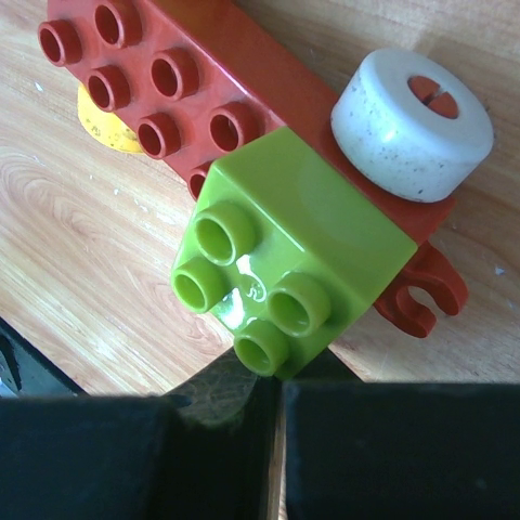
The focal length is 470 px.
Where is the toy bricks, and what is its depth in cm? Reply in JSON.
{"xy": [286, 255], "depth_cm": 6.9}
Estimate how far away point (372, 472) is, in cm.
3.0
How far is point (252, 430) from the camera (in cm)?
6.1
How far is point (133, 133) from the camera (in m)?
0.114
